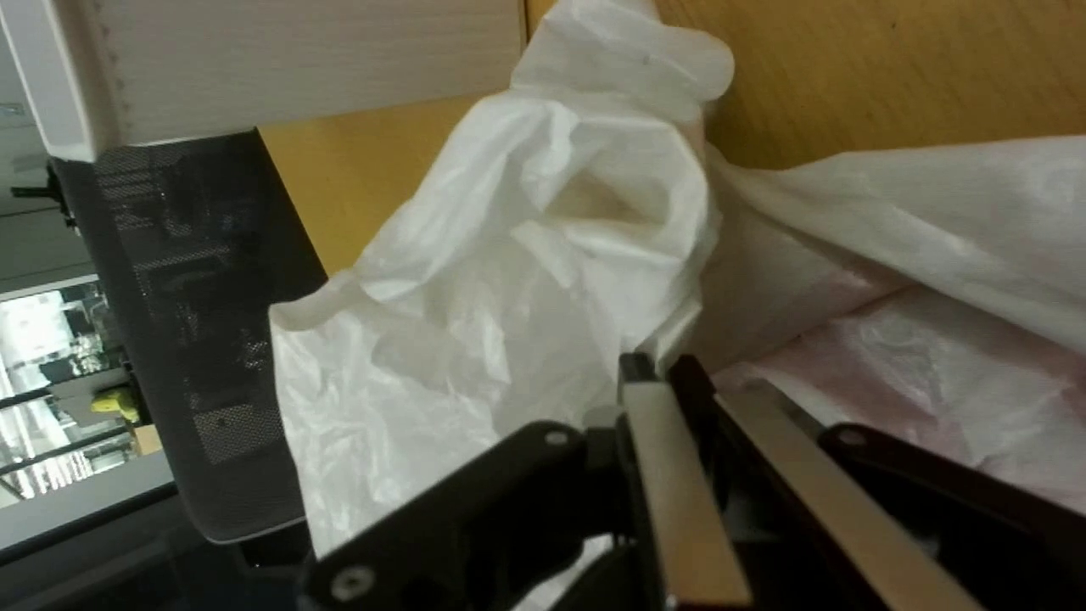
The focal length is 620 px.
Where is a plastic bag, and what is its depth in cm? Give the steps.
Pixel: (522, 277)
Edges: (305, 508), (730, 56)
Apparent size = √((730 - 305)² + (508 - 56)²) = 620 px
Real size ≈ 18.9 cm
Distance = focal length · real size / apparent size = 620 · 18.9 / 620 = 18.9 cm
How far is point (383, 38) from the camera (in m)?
0.223
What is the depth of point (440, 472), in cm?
17.5
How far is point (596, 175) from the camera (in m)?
0.164
